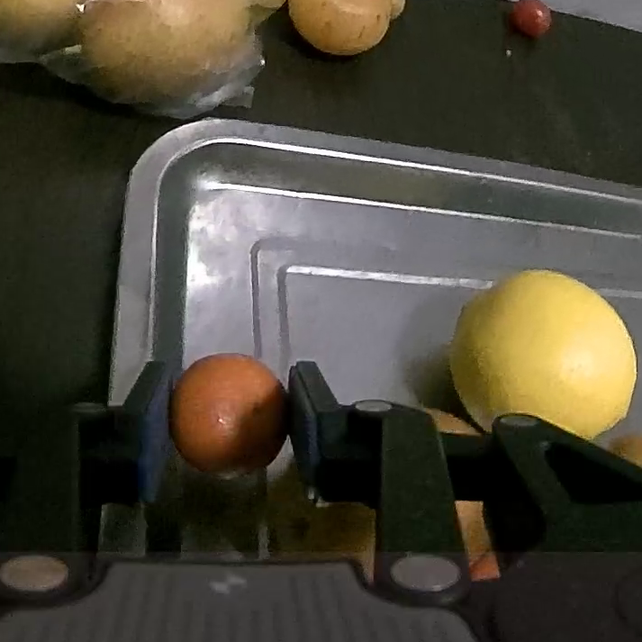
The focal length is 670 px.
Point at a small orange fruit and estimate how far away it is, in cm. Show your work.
Pixel: (229, 412)
Edges: (226, 353), (226, 477)
Span in the image = 477 − 353 = 124 px
Physical span ≈ 2.8 cm
Distance from the camera = focal length × physical span / span in the image = 670 × 2.8 / 124 = 15.1 cm
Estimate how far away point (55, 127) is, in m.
0.250
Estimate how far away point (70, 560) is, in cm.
6.1
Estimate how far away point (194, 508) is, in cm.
17.5
